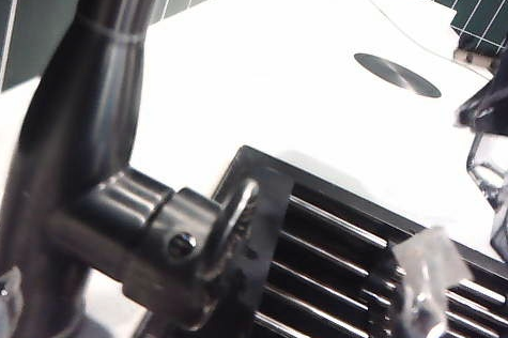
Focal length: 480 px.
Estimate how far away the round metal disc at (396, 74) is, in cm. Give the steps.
Physical size ≈ 16.7 cm
Edge pixels: (354, 55), (441, 94)
Apparent size = √((441 - 354)² + (94 - 55)²) = 95 px
Distance = focal length · physical size / apparent size = 480 · 16.7 / 95 = 84.4 cm
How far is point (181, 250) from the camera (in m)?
0.159
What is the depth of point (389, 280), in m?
0.389
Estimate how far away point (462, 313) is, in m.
0.389
